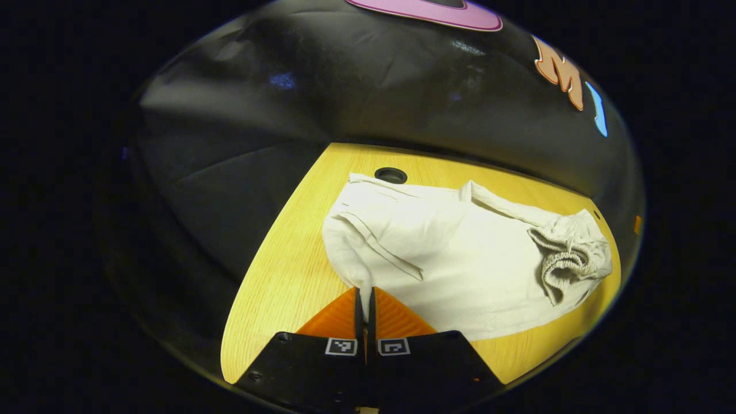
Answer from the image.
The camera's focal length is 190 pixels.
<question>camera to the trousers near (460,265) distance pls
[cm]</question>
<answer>Somewhere near 16.5 cm.</answer>
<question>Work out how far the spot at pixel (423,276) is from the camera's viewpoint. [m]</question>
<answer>It's 0.158 m away.</answer>
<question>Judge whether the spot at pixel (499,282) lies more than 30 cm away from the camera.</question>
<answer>no</answer>
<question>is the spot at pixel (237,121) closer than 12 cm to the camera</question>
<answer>no</answer>
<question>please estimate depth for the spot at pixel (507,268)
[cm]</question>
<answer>I'd say 15.9 cm.</answer>
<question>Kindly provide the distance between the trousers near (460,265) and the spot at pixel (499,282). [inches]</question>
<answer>It's about 2.2 in.</answer>
